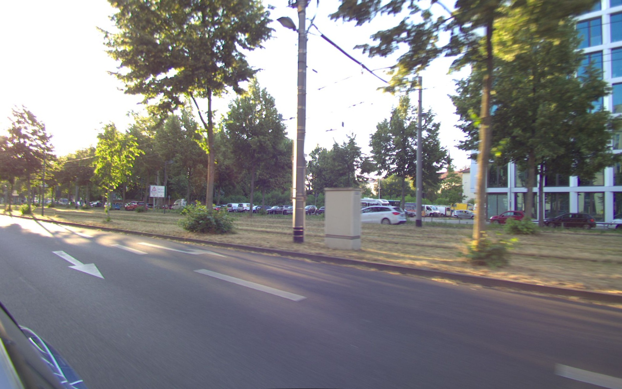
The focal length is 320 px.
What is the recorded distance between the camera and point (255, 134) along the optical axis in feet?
84.5

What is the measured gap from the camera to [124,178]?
20.4 metres

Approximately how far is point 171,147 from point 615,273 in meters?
31.8

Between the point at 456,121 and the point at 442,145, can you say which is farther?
the point at 442,145

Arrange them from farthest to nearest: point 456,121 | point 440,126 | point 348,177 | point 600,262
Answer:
1. point 440,126
2. point 348,177
3. point 456,121
4. point 600,262

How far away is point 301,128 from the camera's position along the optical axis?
1017 centimetres

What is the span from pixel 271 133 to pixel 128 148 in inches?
428

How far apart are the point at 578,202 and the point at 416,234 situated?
2748 cm

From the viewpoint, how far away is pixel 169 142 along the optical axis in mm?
31023

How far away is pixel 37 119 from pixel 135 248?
101 feet

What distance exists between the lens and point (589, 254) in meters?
9.09

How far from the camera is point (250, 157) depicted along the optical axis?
27.3 m

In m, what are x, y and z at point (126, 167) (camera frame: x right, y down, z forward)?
(-10.89, -1.56, 19.60)

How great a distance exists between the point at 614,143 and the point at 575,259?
18.1m

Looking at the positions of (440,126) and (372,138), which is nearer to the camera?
(440,126)

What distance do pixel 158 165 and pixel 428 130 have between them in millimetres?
31616

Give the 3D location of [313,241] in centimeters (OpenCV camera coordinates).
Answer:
(27, 171, 1175)

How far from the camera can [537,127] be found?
14721mm

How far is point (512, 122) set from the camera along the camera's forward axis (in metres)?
16.2

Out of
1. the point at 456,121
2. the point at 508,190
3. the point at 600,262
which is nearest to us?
the point at 600,262

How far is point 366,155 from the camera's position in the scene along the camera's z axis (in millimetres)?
22126

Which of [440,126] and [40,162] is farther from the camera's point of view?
[40,162]

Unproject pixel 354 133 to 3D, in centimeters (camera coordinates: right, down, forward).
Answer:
(323, -389, 2171)
